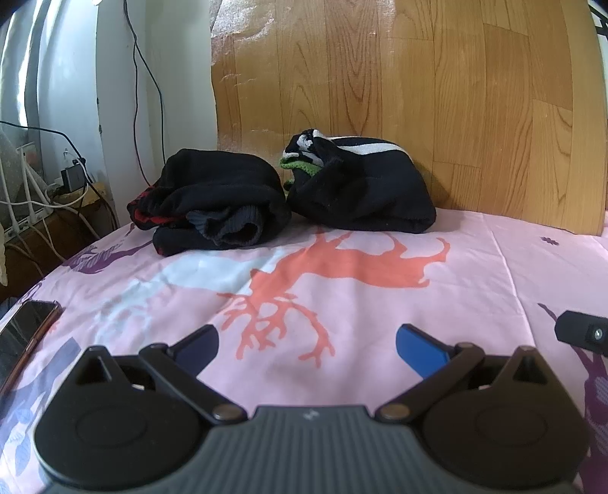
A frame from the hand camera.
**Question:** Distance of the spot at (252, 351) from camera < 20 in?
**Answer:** Yep

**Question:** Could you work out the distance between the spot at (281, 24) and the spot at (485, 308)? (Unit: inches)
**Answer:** They're about 19.9 in apart.

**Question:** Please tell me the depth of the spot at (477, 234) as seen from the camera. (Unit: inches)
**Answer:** It's about 12.7 in away.

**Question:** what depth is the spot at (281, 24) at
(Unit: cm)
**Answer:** Depth: 35.2 cm.

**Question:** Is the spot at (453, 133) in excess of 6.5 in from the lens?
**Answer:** Yep

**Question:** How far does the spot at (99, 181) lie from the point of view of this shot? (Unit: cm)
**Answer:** It's 44.5 cm away.

